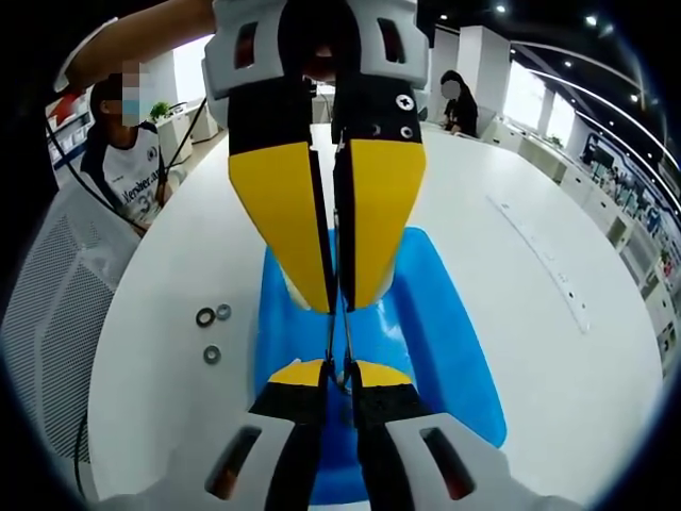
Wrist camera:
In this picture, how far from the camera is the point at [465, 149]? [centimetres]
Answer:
It's 55 cm away.
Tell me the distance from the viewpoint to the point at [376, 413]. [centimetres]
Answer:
Estimated at 6 cm.
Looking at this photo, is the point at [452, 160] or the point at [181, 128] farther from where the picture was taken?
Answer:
I'd go with the point at [181, 128].
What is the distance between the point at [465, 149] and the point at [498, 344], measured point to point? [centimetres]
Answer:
Close to 61 cm.
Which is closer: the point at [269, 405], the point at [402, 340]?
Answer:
Should be the point at [269, 405].
